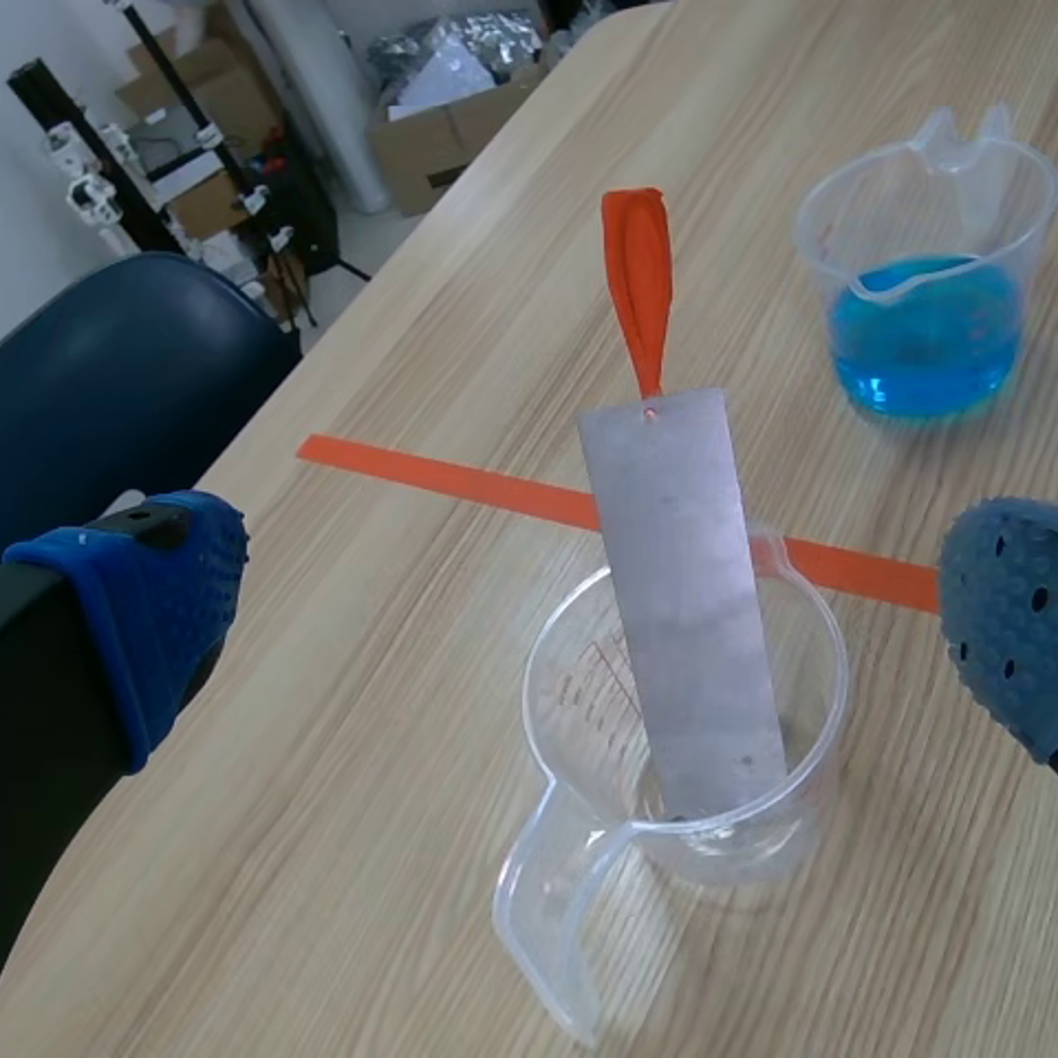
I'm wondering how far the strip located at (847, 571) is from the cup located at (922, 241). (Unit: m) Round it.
0.16 meters
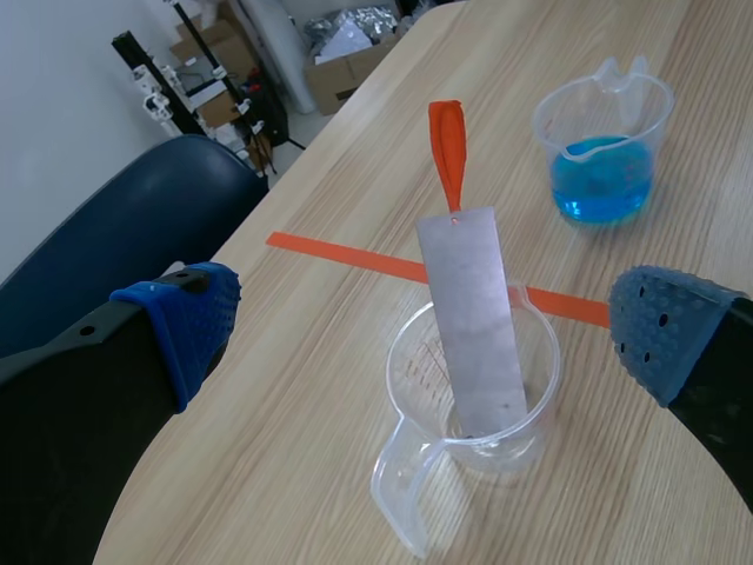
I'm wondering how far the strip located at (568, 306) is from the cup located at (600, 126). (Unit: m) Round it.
0.16 meters
